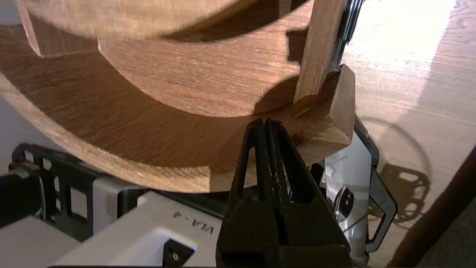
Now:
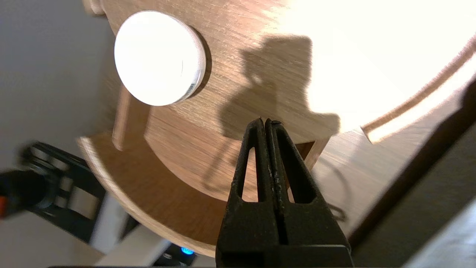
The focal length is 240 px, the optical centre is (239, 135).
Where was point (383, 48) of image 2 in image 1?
out of view
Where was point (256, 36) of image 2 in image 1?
out of view
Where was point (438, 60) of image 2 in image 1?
out of view
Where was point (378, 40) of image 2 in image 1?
out of view
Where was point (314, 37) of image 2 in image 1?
out of view
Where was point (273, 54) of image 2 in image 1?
out of view
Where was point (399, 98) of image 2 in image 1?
out of view
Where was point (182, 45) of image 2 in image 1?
out of view
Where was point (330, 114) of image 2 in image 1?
out of view
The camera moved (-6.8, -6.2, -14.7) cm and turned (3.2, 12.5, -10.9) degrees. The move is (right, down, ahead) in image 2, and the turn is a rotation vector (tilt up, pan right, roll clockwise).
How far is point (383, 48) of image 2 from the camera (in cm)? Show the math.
Same point in image 1: out of view, so can't triangulate
Depth ≈ 19.6 cm
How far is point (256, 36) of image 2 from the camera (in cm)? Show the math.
Same point in image 1: out of view, so can't triangulate
Depth ≈ 22.8 cm
